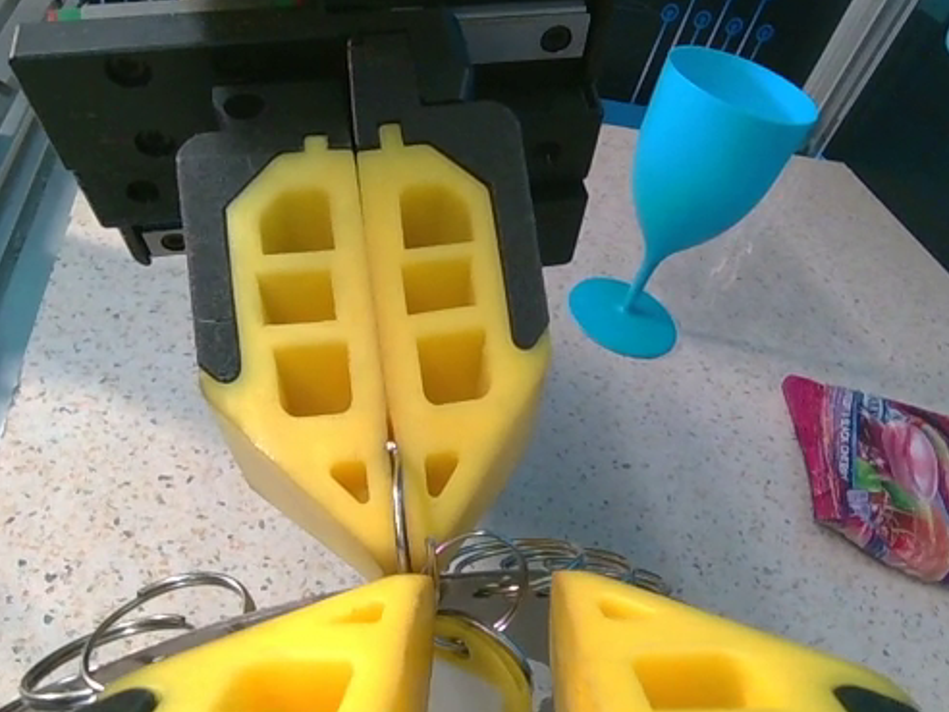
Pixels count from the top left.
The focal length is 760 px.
| the candy packet offset from the jaw tips along pointing direction | 26.1 centimetres |
| the blue goblet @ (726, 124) offset from the jaw tips along pointing direction | 30.1 centimetres |
| side shift to align with the candy packet | Right 24.5 centimetres |
| fingertip distance (the yellow tag) | 2.1 centimetres |
| L/R of the blue goblet w.r.t. gripper | Right |
